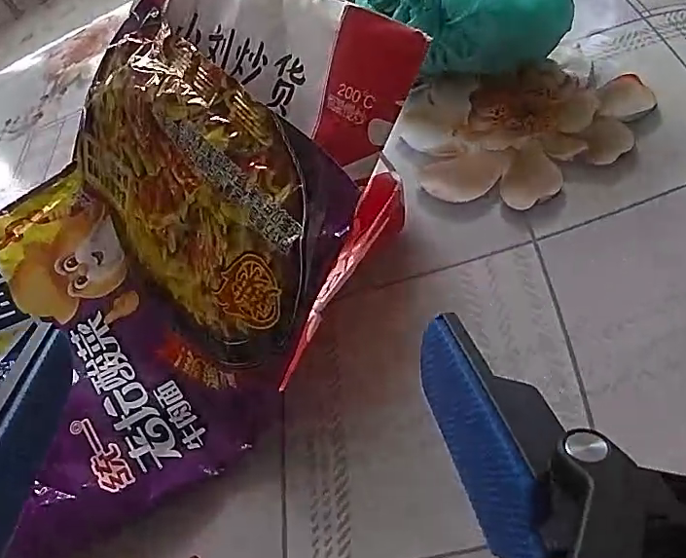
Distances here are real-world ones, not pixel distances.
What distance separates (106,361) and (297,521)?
10.0cm

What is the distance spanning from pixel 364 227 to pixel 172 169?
0.069m

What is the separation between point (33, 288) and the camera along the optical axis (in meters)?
0.243

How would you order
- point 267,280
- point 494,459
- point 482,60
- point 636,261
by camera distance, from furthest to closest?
1. point 482,60
2. point 636,261
3. point 267,280
4. point 494,459

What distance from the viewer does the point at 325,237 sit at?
155mm

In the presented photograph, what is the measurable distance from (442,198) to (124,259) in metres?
0.135

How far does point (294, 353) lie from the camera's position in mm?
180

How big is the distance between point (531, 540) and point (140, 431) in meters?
0.164

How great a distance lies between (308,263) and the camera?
0.518ft

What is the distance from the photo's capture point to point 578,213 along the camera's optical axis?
0.695 ft

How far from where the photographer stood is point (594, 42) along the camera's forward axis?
0.838 feet

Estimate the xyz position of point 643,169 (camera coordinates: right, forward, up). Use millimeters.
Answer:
(119, 211, 37)

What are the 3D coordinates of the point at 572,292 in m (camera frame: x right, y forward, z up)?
(0.079, 0.197, -0.007)

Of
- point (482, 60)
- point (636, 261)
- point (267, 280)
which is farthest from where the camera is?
point (482, 60)

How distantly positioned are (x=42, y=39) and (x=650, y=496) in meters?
2.247

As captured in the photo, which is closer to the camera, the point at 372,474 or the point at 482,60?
the point at 372,474

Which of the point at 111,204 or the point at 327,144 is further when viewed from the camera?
the point at 111,204

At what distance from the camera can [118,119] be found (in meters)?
0.227

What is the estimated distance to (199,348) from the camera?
0.676 feet

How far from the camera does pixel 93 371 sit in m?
0.221

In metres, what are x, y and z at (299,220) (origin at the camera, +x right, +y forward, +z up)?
(-0.011, 0.157, 0.015)

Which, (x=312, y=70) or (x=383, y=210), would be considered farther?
(x=383, y=210)

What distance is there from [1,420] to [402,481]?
13.0 centimetres
